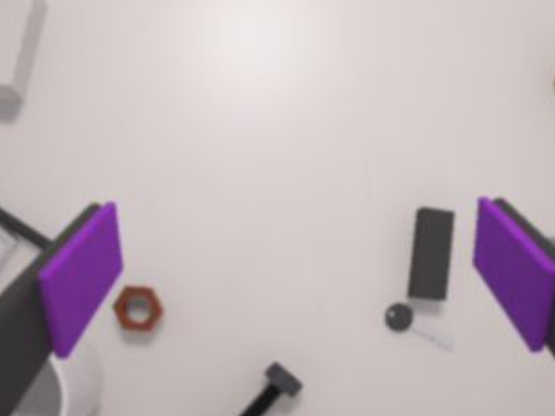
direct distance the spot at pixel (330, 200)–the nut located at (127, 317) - 5.6 in
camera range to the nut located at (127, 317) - 12.6 in
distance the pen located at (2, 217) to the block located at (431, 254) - 10.4 in
